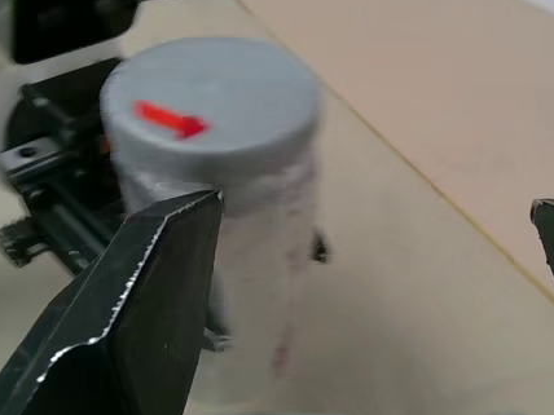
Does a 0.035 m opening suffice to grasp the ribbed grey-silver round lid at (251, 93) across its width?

no

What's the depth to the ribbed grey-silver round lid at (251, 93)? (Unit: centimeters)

12.6

